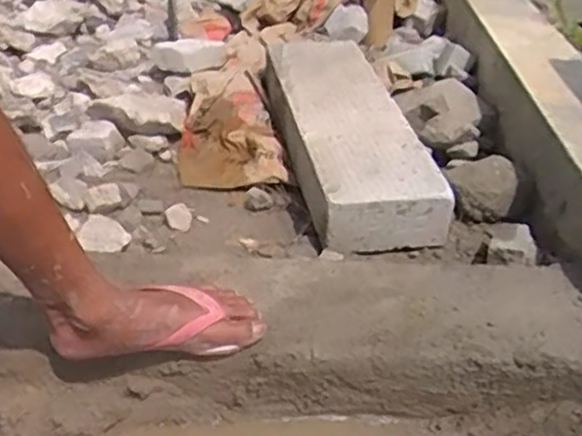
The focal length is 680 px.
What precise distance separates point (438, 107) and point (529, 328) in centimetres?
61.0

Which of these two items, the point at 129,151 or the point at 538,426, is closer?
the point at 538,426

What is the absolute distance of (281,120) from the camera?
125.7 cm

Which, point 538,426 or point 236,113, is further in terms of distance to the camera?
point 236,113

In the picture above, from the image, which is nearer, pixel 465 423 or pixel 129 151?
pixel 465 423

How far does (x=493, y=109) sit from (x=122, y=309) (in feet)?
2.985

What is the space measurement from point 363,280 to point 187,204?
1.209 feet

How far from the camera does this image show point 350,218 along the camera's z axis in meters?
0.990

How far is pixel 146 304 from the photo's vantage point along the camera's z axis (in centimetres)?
77.8

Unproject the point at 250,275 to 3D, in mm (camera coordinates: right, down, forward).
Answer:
(-55, 78, 934)

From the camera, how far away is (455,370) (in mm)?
814

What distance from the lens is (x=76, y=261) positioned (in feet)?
2.336

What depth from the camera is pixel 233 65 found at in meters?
1.499

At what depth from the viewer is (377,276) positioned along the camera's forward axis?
955 millimetres

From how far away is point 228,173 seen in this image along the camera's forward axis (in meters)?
1.256

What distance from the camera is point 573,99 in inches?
48.62

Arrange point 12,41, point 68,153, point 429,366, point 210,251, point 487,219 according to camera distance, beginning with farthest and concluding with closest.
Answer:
1. point 12,41
2. point 68,153
3. point 487,219
4. point 210,251
5. point 429,366

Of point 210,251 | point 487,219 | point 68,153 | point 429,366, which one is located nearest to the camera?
point 429,366

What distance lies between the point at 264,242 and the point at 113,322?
0.370 m

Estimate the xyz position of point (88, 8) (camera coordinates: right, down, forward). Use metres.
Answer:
(-0.502, -0.518, 1.688)

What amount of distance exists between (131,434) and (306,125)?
1.856 feet

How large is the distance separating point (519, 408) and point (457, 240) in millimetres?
339

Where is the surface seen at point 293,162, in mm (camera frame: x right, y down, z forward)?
(4, -94, 1160)
